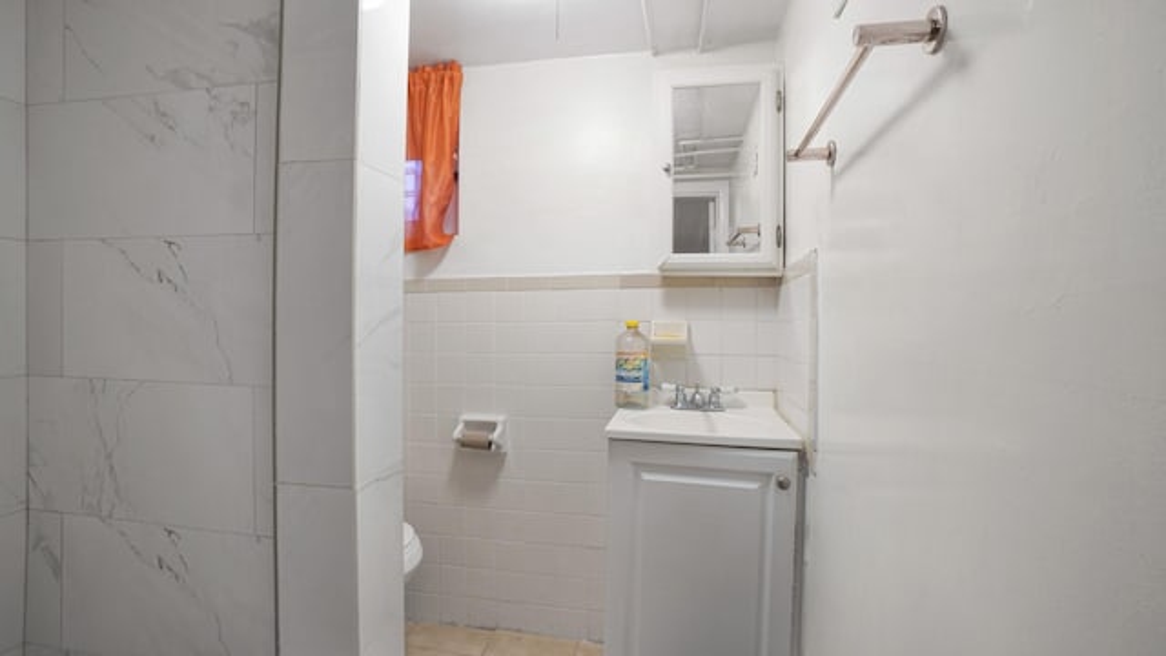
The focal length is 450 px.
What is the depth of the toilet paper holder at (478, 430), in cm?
185.6
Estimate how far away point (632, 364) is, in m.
1.688
